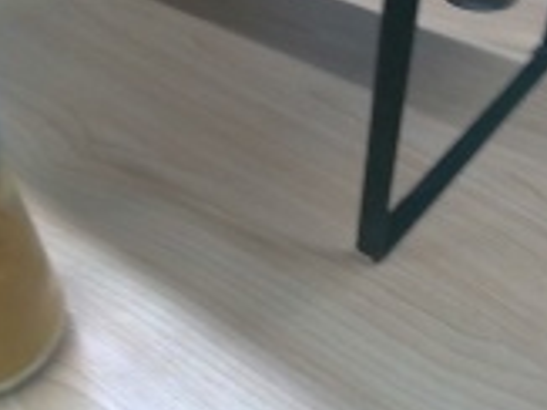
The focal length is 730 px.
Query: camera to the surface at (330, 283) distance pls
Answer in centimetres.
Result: Around 36.0cm
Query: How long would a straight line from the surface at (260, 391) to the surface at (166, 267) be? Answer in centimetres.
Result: Around 8.3cm
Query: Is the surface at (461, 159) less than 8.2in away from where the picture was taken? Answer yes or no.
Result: No
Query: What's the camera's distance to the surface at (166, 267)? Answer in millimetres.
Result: Around 369mm
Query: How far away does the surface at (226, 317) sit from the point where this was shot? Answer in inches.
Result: Around 13.7in
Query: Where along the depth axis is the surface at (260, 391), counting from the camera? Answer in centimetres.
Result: Around 32.1cm
